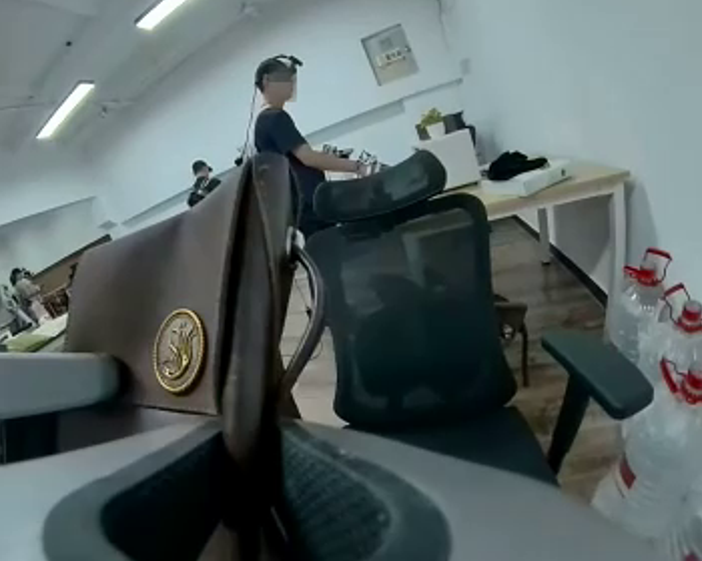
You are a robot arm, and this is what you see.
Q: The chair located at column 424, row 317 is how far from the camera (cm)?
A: 82.2 cm
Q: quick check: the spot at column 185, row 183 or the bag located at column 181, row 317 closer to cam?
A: The bag located at column 181, row 317
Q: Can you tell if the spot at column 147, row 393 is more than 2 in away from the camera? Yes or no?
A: Yes
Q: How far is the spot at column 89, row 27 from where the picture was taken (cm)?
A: 161.2 cm
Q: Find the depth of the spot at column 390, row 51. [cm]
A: 273.1 cm
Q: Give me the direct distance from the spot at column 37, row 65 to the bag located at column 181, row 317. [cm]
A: 401.0 cm
